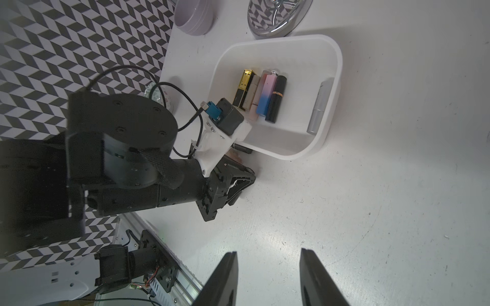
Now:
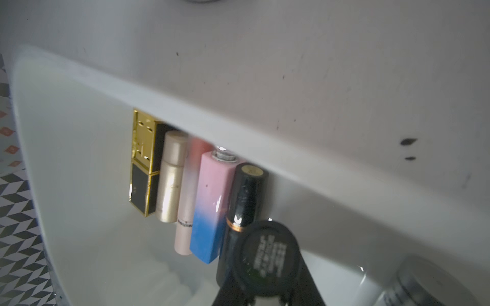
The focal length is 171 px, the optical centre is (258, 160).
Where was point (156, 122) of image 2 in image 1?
[251, 72]
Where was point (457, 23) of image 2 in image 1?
[332, 34]
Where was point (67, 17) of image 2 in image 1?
[211, 55]
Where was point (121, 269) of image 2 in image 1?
hidden
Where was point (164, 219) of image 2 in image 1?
[246, 105]
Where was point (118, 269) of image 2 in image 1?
hidden
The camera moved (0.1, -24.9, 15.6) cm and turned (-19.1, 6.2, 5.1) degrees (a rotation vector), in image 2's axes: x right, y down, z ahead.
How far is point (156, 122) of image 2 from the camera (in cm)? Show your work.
Match in image 1: (251, 72)
Lens distortion: small, but non-square pixels can throw off triangulation
Depth by eye ~ 11.3 cm
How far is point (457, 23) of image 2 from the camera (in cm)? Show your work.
Match in image 1: (332, 34)
Lens distortion: small, but non-square pixels can throw off triangulation
Depth by eye ~ 6.3 cm
